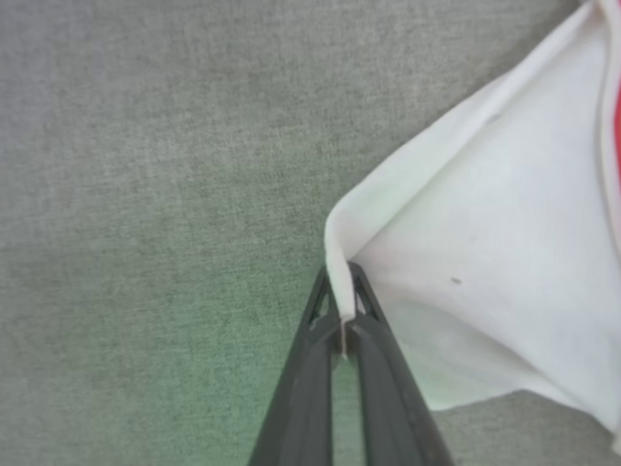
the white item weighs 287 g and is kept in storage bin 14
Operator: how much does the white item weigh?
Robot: the white item weighs 287 g.
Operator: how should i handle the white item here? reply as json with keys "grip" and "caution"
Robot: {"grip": "pinch the folded edge gently and lift slowly", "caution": "avoid yanking, it could stretch or slip out"}
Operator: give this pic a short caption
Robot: dark gripper at a white cloth's edge
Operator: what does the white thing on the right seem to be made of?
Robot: soft, thin fabric
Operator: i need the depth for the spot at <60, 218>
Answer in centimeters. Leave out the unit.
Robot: 11.9
